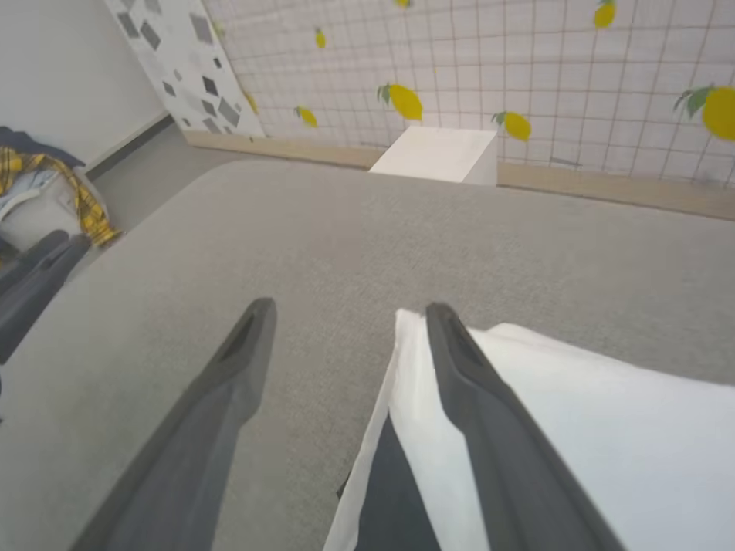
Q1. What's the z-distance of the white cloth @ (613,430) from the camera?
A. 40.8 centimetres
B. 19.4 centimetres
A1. B

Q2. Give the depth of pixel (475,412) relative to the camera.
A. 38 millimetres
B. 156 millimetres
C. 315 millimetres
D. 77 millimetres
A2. D

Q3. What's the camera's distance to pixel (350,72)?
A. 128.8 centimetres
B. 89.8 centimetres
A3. B

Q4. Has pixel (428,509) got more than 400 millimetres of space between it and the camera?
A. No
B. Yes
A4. A

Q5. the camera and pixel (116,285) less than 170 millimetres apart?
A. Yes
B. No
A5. B

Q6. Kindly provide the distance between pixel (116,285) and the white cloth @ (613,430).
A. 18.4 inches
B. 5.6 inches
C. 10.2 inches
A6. A

